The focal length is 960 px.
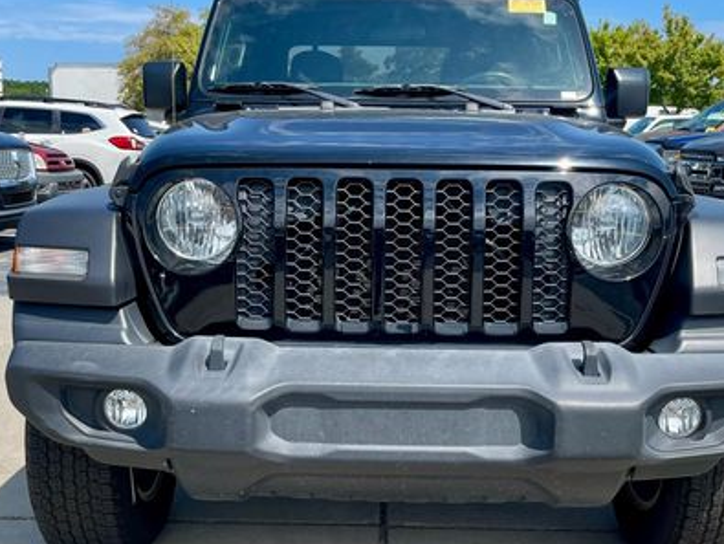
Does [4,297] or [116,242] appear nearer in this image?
[116,242]

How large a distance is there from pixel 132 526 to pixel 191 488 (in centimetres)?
63

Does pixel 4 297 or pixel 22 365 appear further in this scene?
pixel 4 297

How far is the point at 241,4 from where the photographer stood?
12.9ft

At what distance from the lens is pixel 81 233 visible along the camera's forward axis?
2.52 m

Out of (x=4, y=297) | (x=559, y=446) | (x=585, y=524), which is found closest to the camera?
(x=559, y=446)

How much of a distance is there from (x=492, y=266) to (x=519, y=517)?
1358mm

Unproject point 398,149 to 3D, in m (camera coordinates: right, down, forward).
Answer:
(0.09, -0.32, 2.48)

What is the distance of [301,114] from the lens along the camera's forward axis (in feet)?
10.0

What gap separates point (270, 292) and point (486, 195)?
2.02 feet

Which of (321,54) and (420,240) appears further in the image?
(321,54)

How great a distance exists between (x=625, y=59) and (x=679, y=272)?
47.1m

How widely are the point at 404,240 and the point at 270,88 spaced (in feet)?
4.46

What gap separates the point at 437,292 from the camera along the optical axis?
250cm

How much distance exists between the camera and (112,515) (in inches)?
112

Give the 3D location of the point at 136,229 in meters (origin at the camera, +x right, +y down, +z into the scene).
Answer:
(-0.59, -0.11, 2.54)

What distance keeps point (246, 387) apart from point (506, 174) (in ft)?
2.78

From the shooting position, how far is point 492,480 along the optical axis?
7.66 feet

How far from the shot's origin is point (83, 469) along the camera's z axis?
9.08ft

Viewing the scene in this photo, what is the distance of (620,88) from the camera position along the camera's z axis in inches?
152

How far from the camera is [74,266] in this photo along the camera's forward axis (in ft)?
8.18

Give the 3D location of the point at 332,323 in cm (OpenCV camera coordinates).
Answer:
(-8, 13, 252)

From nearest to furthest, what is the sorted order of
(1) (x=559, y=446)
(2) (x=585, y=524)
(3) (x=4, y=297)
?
(1) (x=559, y=446), (2) (x=585, y=524), (3) (x=4, y=297)
